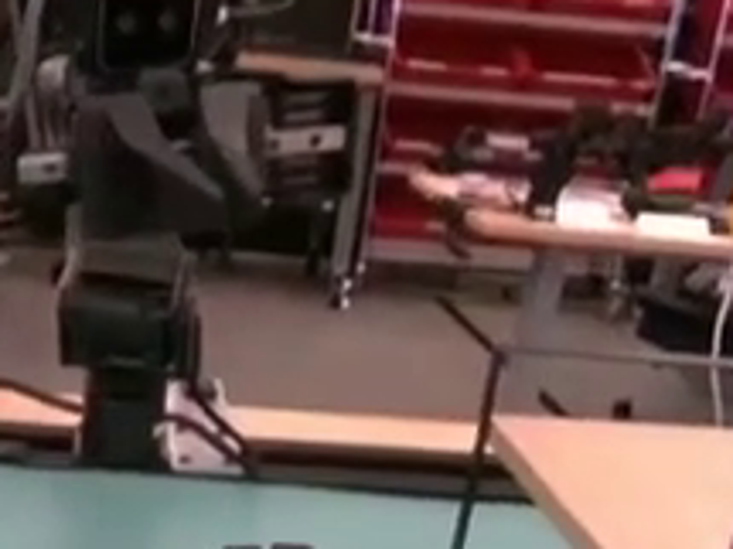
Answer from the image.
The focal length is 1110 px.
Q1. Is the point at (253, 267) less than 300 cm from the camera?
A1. no

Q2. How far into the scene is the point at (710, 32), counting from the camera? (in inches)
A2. Approximately 179.5 in.

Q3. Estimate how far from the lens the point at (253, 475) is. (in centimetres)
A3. The depth is 74.0 cm.

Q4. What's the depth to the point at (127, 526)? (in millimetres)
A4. Around 654 mm.

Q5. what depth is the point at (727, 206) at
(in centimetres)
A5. The camera is 282.4 cm from the point at (727, 206).

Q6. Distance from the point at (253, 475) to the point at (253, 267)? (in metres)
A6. Roughly 4.176 m in a straight line.

